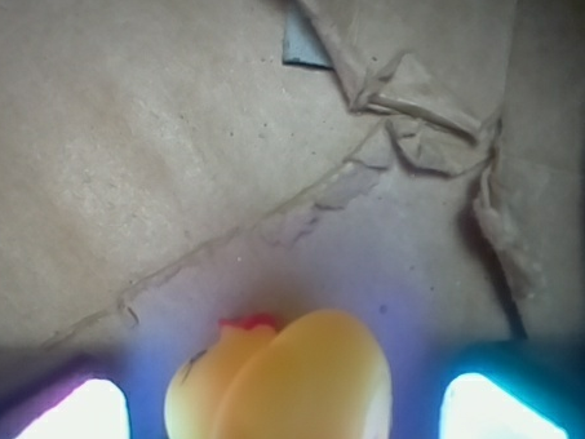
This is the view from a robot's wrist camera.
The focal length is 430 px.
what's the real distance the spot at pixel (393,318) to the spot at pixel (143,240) 4.1 cm
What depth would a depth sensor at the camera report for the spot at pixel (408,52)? 7.0 cm
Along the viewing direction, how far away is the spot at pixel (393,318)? 6.9 cm
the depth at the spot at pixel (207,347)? 6.5 cm
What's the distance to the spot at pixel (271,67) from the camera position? 6.8 cm
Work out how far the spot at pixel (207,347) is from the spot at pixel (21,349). 2.9 cm
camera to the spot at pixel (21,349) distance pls 6.1 cm
